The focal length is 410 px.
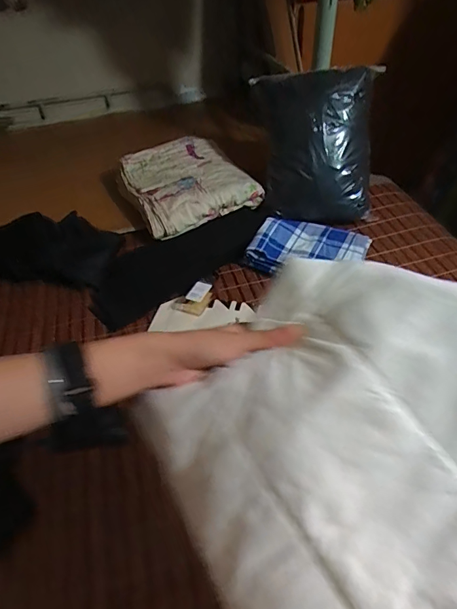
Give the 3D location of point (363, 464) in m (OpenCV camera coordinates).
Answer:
(0.102, 0.122, 0.313)

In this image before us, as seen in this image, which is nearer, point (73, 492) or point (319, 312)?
point (319, 312)

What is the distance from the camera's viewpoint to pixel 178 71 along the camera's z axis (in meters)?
1.575

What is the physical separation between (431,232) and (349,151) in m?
0.302

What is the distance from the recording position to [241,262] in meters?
1.036

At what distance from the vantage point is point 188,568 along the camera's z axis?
626 millimetres

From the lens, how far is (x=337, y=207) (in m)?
1.089

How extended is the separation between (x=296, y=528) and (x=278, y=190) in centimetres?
92.1

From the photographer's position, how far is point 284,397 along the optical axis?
348mm

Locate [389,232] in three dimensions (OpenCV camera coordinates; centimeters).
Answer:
(42.9, -19.3, 109.7)

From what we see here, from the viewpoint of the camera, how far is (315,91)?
38.24 inches

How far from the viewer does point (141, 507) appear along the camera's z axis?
0.677 meters

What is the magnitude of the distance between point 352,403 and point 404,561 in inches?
4.40

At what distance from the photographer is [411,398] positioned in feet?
1.046

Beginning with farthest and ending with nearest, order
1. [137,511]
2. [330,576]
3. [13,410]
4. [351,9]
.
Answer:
[351,9] > [137,511] > [13,410] > [330,576]

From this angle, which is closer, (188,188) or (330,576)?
(330,576)

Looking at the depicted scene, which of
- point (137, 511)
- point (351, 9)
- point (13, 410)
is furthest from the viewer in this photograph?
point (351, 9)

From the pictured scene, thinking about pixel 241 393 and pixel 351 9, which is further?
pixel 351 9

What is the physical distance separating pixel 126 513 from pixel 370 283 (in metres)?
0.558

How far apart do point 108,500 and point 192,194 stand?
0.750 m

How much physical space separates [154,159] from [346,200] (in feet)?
1.860

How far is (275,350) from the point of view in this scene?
0.381 m

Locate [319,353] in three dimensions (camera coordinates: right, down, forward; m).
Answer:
(0.079, 0.042, 0.357)
